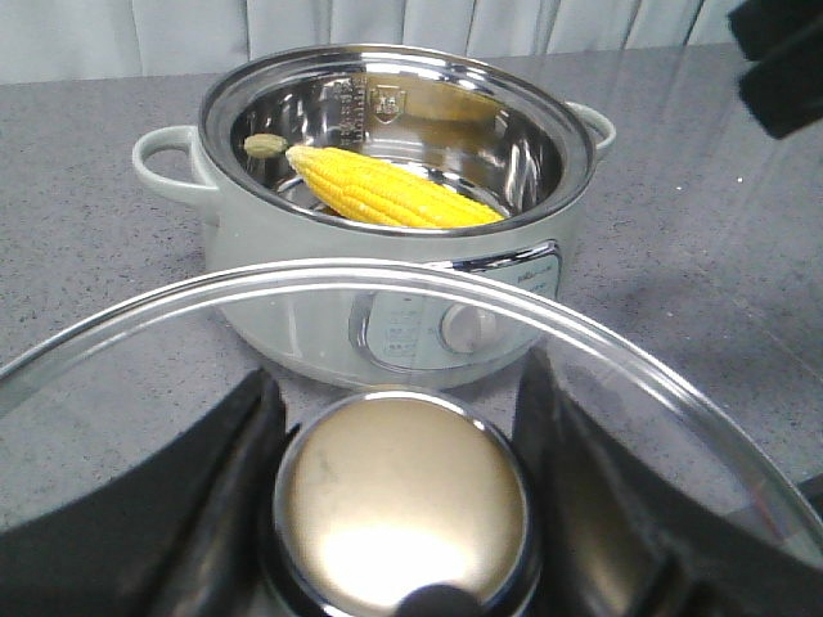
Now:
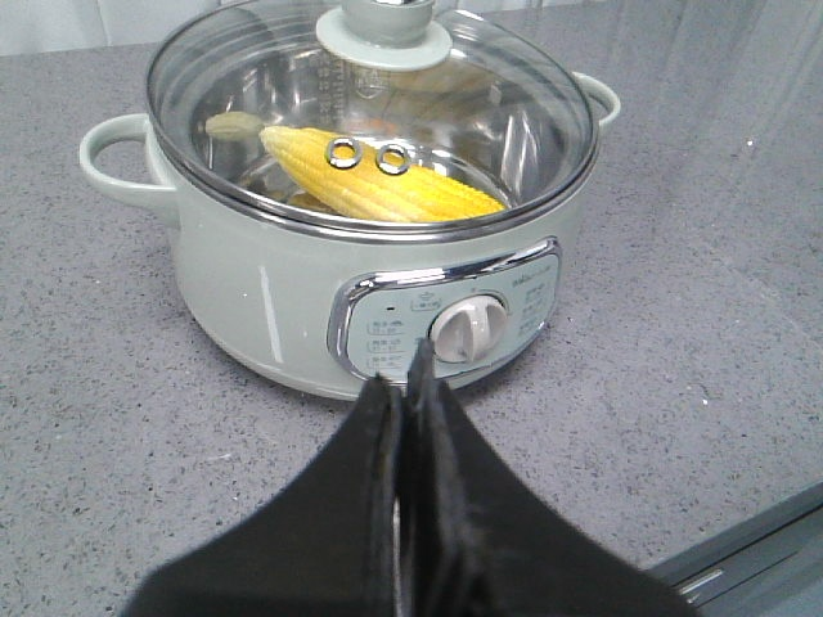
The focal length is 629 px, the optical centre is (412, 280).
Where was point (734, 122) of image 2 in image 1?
[726, 161]
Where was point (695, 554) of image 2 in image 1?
hidden
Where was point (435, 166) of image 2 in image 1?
[445, 186]
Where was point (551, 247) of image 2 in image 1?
[551, 249]
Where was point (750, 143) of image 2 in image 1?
[740, 180]
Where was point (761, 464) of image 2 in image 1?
hidden
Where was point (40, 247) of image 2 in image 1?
[80, 250]
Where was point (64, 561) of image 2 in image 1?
hidden
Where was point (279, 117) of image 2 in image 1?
[309, 140]
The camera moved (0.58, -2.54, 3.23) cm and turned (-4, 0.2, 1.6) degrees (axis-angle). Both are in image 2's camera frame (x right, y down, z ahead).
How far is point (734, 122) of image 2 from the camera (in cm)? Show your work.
In image 1: (726, 161)
Lens distortion: small
With the camera's turn undone = (726, 161) rotated by (4, -0.2, -1.6) degrees = (724, 106)
Shift in y = 106 − 122 = -16 px
Pixels from centre = 106 − 280 = -174 px
Depth = (focal length × move down − pixels from centre × move ahead) / shift = (629 × (-2.54) − (-174) × 3.23) / (-16) = (-1597.66 − (-562.02)) / (-16) = -1035.64 / (-16) = 64.7 cm
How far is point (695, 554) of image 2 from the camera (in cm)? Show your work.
In image 1: hidden, so can't triangulate
Depth by eye ≈ 32.0 cm
